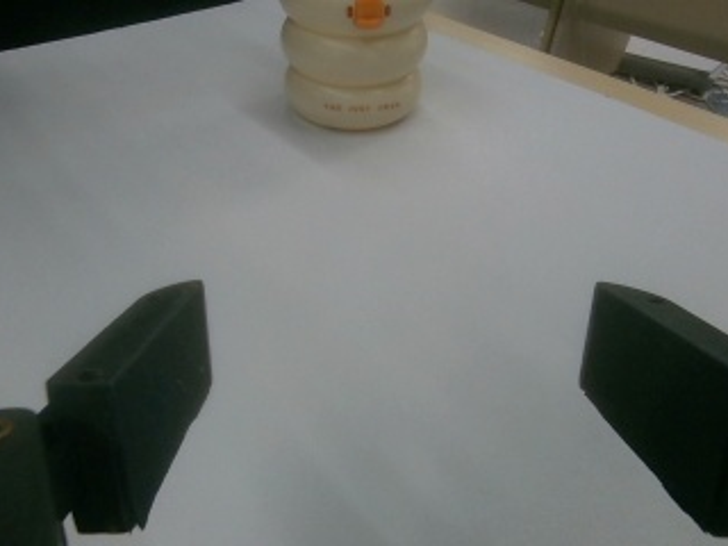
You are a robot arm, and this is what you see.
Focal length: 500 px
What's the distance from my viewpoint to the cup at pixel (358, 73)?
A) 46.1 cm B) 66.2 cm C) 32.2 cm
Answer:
C) 32.2 cm
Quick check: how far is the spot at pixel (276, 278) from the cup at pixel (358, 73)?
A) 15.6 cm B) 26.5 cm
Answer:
A) 15.6 cm
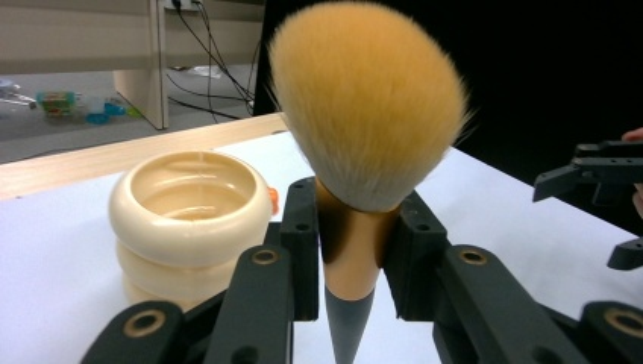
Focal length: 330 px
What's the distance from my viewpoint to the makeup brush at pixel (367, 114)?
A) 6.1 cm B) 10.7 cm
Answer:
A) 6.1 cm
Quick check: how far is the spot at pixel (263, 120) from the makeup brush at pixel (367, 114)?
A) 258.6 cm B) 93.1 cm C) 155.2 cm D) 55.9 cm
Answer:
D) 55.9 cm
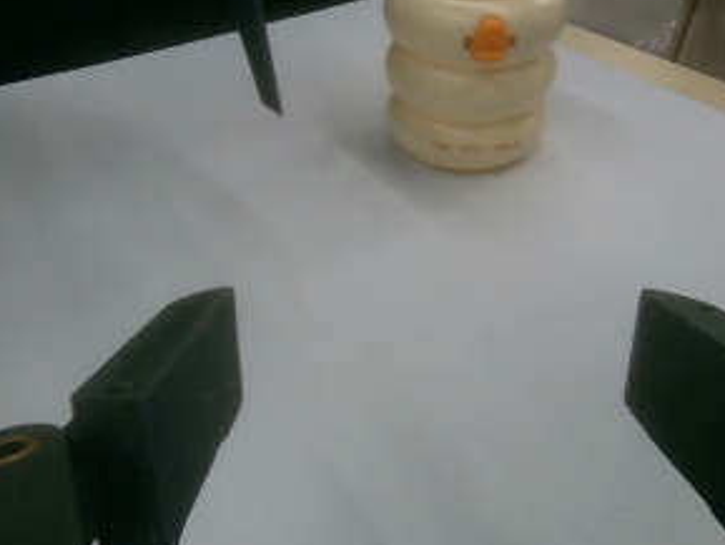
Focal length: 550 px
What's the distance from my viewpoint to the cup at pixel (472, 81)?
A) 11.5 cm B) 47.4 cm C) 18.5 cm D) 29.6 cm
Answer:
D) 29.6 cm
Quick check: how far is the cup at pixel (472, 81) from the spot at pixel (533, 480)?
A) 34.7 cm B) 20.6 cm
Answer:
B) 20.6 cm
